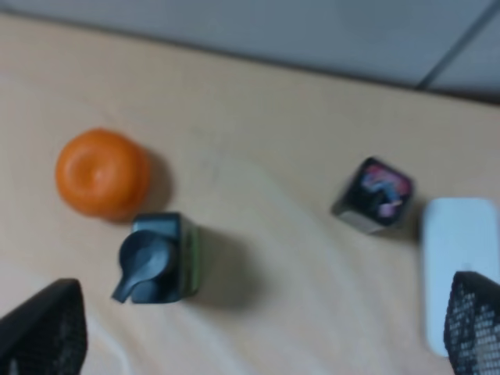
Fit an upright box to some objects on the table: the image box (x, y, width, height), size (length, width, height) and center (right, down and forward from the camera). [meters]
small black box: [332, 157, 82, 76], [0.046, 0.044, 0.083], [0.095, 0.011, 0.388] m
orange round fruit: [55, 128, 95, 92], [0.069, 0.069, 0.057], [-0.120, -0.009, 0.409] m

